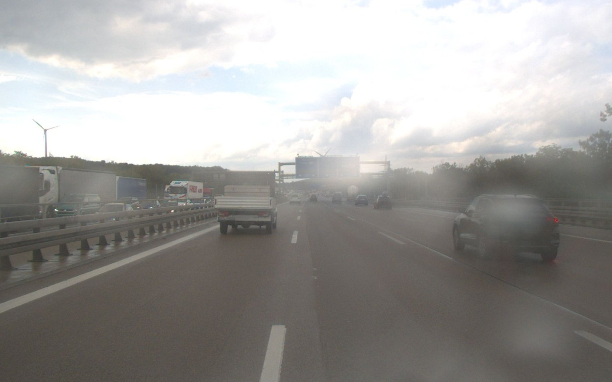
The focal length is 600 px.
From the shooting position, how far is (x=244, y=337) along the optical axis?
20.7 ft

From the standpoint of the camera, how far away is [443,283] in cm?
1018

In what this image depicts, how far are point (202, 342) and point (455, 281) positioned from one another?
5.87m

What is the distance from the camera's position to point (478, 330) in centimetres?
672

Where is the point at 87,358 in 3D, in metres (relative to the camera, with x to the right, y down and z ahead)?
(-1.98, 1.45, 5.46)

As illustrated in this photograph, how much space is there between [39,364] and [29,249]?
6.42 m

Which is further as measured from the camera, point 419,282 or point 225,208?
point 225,208

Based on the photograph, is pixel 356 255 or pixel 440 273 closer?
pixel 440 273

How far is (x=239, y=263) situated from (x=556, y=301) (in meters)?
6.70

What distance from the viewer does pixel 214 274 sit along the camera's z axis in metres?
11.1

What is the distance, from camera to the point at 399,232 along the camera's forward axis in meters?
23.7

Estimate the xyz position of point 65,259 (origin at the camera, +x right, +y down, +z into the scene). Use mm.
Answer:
(-5080, 1390, 12733)

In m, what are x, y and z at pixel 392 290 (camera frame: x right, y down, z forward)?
(1.38, 1.51, 9.48)

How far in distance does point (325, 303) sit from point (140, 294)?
283 centimetres

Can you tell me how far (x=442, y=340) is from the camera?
618cm

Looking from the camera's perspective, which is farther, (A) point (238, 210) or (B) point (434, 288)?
(A) point (238, 210)

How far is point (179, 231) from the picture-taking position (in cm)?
2230

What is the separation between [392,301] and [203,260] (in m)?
6.28

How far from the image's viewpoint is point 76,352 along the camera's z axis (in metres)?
5.71

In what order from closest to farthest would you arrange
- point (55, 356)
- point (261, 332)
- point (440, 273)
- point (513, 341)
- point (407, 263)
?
point (55, 356)
point (513, 341)
point (261, 332)
point (440, 273)
point (407, 263)

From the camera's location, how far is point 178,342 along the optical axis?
20.1 ft

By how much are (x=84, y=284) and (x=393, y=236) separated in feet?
44.0

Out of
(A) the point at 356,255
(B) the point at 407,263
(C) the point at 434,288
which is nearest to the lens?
(C) the point at 434,288
